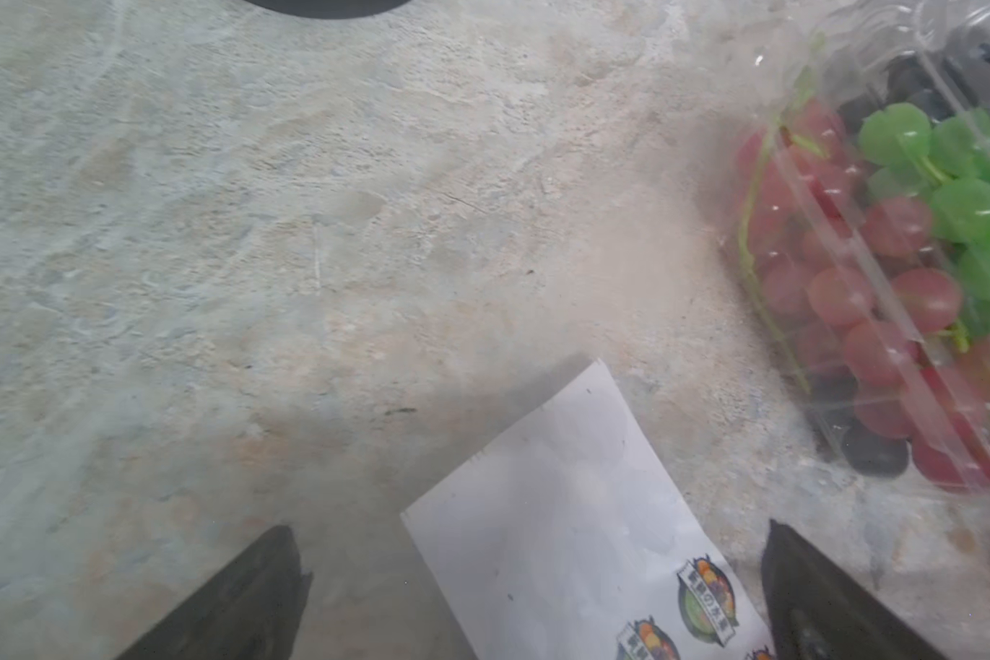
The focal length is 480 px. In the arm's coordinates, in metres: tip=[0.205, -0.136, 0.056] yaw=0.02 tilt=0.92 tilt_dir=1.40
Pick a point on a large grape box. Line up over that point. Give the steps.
Large grape box: pixel (984, 239)
Going straight down, the gripper lands at: (494, 528)
Offset right in the image ≈ 0.133 m
Offset up in the image ≈ 0.071 m
Image right, in the arm's axes = (cos(yaw), sin(yaw)) = (cos(0.02), sin(0.02)) = (1.000, 0.020)
Image up, in the arm's axes = (-sin(yaw), cos(yaw)) = (-0.020, 1.000)
Move = offset right × image right + offset up × image up = 0.133 × (1.000, 0.020) + 0.071 × (-0.020, 1.000) = (0.132, 0.074) m
New position = tip + move = (0.205, -0.136) + (0.132, 0.074) = (0.337, -0.062) m
Distance to move = √(0.132² + 0.074²) = 0.151 m
Lined up before the move (within 0.02 m)? 0.151 ≥ 0.02, so no
